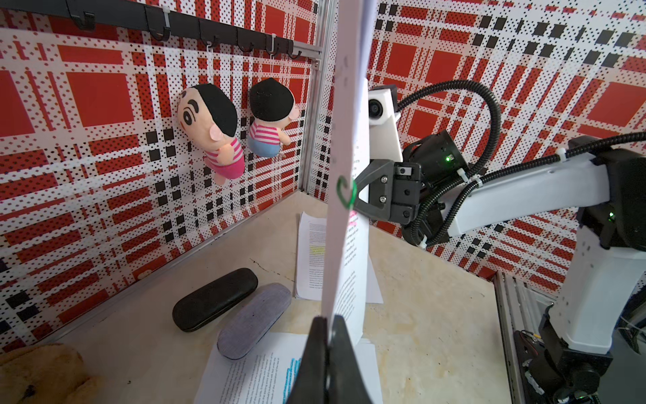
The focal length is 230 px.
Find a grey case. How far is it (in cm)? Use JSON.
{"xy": [259, 314], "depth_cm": 43.1}
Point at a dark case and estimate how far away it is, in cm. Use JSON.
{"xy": [205, 305], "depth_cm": 43.1}
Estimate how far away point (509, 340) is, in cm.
51.5
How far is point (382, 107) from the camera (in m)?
0.247
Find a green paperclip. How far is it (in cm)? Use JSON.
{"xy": [348, 204], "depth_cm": 6.7}
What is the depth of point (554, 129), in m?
0.541
